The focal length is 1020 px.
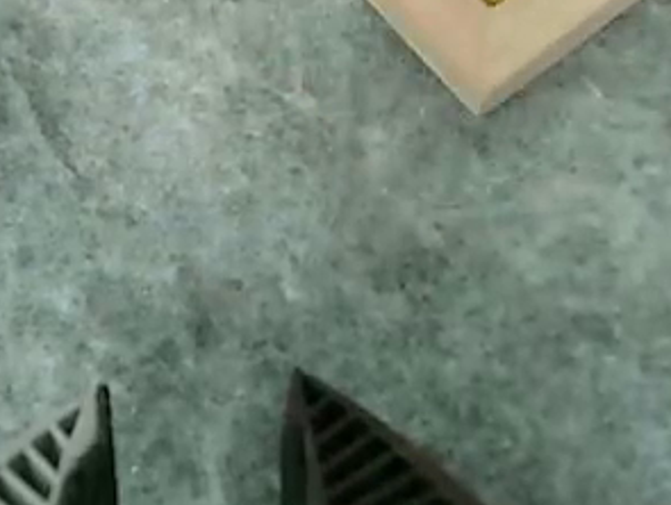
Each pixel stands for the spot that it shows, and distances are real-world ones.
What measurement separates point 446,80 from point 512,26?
0.012 metres

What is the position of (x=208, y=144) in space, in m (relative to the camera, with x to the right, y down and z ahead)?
(-0.019, -0.016, 0.155)

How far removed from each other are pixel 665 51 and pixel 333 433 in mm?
80

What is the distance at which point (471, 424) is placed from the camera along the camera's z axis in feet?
0.476

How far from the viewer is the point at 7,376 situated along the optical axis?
147 mm

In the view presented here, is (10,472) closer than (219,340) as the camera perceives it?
Yes

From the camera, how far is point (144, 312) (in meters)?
0.149

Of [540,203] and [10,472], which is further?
[540,203]

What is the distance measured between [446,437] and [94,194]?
0.063 m

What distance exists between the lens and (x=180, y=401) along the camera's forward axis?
0.478 ft

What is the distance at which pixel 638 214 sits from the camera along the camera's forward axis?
15.2 cm

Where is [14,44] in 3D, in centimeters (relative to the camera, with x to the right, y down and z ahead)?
(-5.1, -3.3, 16.0)

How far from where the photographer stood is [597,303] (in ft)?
0.489

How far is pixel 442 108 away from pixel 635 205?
0.031 m

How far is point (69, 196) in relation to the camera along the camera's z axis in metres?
0.153

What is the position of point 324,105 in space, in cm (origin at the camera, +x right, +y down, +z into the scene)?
(-0.2, -2.2, 15.7)

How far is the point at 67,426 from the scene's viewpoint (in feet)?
0.383

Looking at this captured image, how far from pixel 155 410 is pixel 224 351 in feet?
0.043

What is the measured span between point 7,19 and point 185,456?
75 mm

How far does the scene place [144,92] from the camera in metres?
0.157
